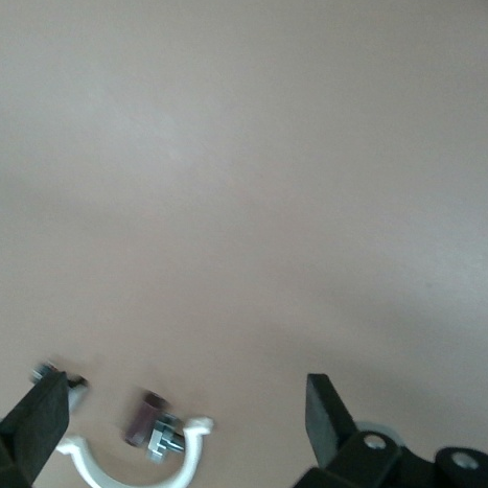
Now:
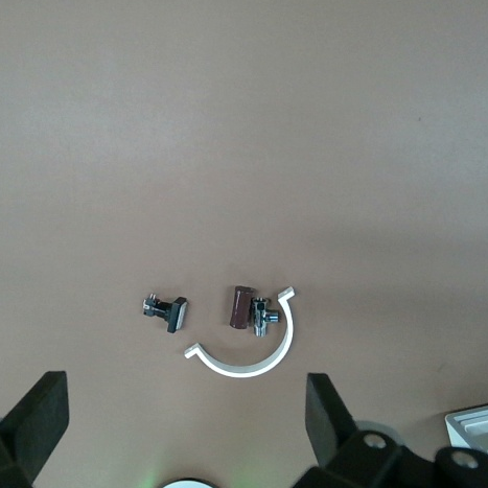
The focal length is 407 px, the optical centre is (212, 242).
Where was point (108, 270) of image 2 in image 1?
[12, 314]
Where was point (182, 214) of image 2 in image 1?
[115, 286]
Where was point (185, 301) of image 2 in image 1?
[84, 384]
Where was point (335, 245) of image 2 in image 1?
[279, 390]
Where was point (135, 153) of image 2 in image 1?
[87, 196]
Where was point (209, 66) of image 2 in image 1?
[205, 131]
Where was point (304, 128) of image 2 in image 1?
[290, 242]
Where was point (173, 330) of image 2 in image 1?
hidden
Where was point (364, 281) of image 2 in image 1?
[297, 444]
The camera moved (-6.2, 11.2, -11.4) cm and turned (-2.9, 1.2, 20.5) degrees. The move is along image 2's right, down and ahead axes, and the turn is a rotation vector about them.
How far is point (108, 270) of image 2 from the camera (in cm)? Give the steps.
Same point in image 1: (12, 314)
Lens distortion: small
Corrected for the turn = (12, 314) rotated by (2.9, -1.2, -20.5) degrees = (38, 361)
Parallax in y = 361 - 270 = 91 px
Pixels from centre = 361 - 242 = 119 px
Depth = (focal length × move down - pixels from centre × move ahead) / parallax = (407 × 11.2 - 119 × (-11.4)) / 91 = (4558.4 - (-1356.6)) / 91 = 5915 / 91 = 65.0 cm
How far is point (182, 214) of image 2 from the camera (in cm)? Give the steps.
Same point in image 1: (115, 286)
Lens distortion: small
Corrected for the turn = (115, 286) rotated by (2.9, -1.2, -20.5) degrees = (125, 298)
Parallax in y = 298 - 214 = 84 px
Pixels from centre = 298 - 242 = 56 px
Depth = (focal length × move down - pixels from centre × move ahead) / parallax = (407 × 11.2 - 56 × (-11.4)) / 84 = (4558.4 - (-638.4)) / 84 = 5196.8 / 84 = 61.9 cm
